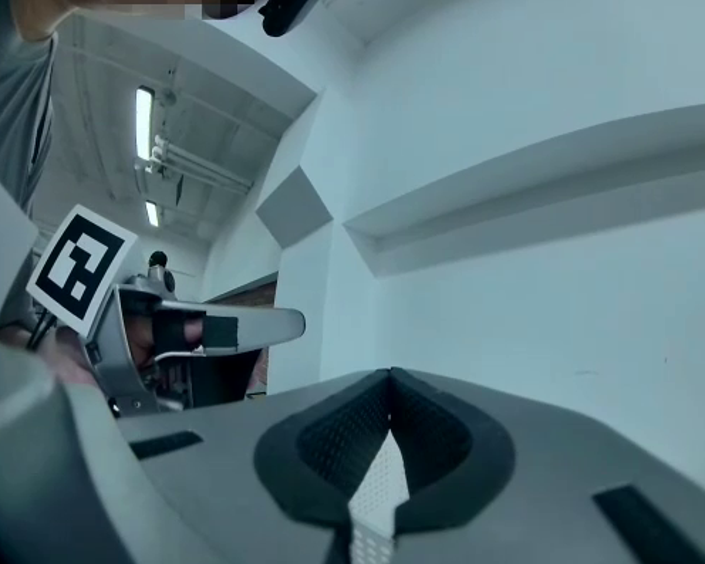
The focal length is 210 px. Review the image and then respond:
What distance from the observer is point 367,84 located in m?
0.737

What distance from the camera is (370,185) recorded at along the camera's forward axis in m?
0.541

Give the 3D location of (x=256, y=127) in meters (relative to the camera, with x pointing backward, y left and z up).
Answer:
(-1.834, 1.024, 1.520)

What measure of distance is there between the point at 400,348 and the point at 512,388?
0.289m

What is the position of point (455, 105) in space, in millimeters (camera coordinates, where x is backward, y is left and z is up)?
(-363, -220, 405)

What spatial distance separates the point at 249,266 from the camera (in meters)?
1.434

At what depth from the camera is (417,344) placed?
51.3 centimetres

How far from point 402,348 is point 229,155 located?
2857 mm

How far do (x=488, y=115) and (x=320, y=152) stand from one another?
521mm

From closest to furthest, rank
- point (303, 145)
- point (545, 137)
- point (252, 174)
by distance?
point (545, 137), point (303, 145), point (252, 174)

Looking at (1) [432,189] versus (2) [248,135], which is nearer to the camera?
(1) [432,189]

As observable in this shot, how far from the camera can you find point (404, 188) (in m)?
0.456

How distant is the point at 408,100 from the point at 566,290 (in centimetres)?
64.8

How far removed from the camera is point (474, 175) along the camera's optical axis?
411mm

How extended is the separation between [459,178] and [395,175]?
0.507 feet

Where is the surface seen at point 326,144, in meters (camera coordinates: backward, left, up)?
(-0.673, 0.106, 0.474)

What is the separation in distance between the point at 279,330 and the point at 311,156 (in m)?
0.638

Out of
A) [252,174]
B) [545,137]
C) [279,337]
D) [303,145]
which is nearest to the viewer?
[279,337]

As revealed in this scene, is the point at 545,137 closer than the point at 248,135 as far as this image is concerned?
Yes

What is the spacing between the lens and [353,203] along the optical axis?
59.1 centimetres

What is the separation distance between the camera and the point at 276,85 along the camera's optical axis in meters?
0.744

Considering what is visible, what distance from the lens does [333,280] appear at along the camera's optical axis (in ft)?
1.999

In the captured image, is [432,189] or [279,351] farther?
[279,351]
